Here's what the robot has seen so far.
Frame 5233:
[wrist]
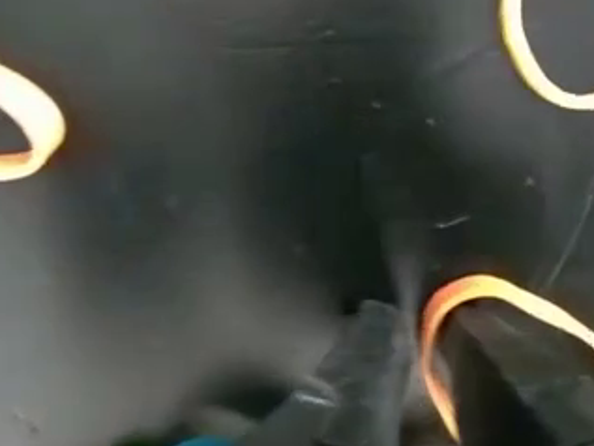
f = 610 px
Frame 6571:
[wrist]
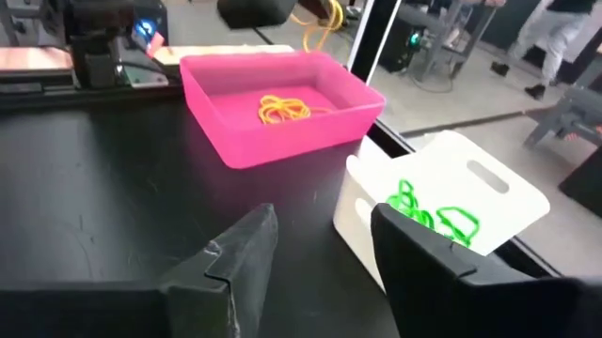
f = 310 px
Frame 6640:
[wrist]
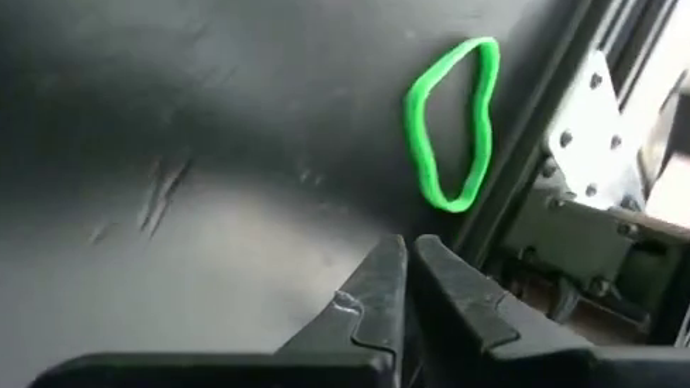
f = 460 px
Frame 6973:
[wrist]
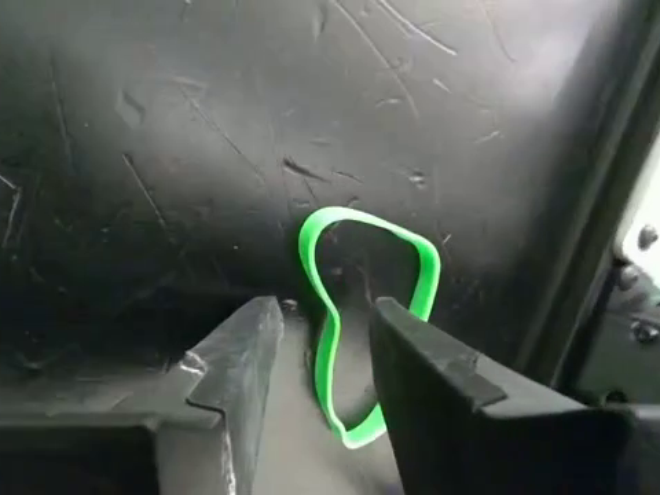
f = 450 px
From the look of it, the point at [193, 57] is 82 millimeters from the camera.
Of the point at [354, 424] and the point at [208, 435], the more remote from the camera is the point at [354, 424].
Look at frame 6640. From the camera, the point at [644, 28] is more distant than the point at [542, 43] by 41 millimeters.
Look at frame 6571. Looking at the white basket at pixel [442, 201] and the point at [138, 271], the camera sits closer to the point at [138, 271].
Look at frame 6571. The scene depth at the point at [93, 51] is 382 millimeters.
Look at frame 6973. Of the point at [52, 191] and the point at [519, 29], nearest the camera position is the point at [52, 191].
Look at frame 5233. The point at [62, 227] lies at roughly 99 millimeters from the camera.
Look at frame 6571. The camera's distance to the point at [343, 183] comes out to 302 millimeters.
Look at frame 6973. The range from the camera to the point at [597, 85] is 159 millimeters.
